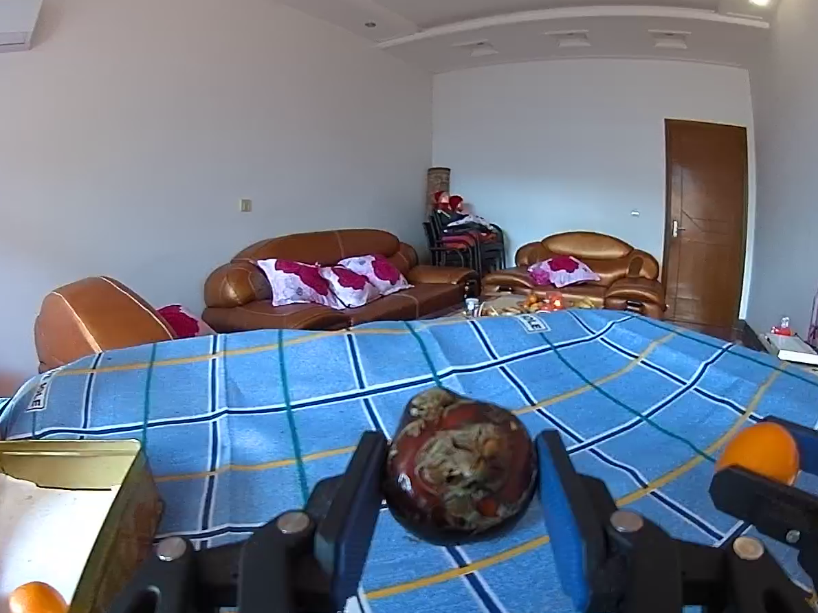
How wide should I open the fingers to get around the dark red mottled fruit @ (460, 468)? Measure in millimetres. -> 41 mm
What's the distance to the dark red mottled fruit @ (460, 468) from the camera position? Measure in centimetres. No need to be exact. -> 10 cm
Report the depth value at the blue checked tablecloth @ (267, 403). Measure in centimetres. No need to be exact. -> 38 cm
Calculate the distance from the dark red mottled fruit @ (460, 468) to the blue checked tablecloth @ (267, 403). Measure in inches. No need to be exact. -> 13 in
